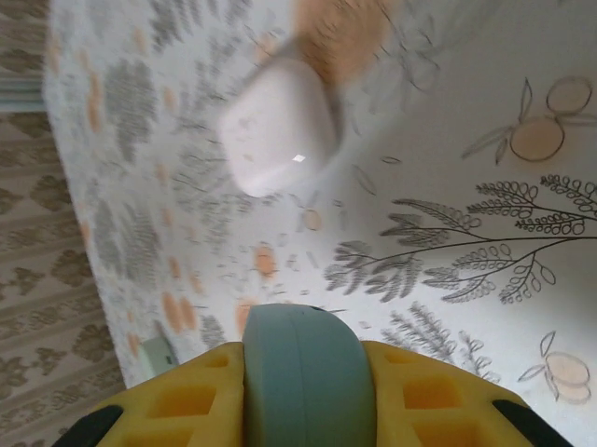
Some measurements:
Which is closest to the camera between the surface at x=379, y=305 and the surface at x=114, y=171?
A) the surface at x=114, y=171 B) the surface at x=379, y=305
-> B) the surface at x=379, y=305
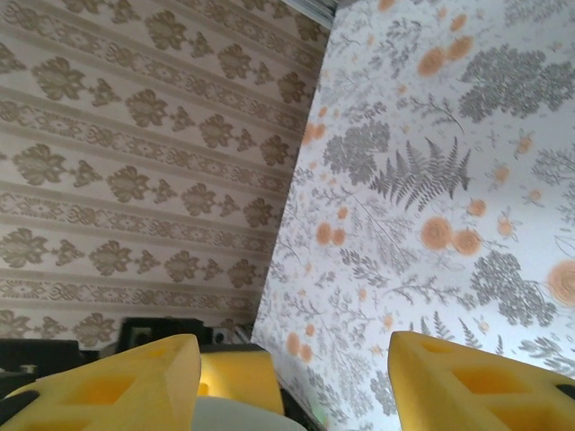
Which is closest to the camera between the surface at x=152, y=53 and the surface at x=437, y=210?
A) the surface at x=437, y=210 B) the surface at x=152, y=53
-> A) the surface at x=437, y=210
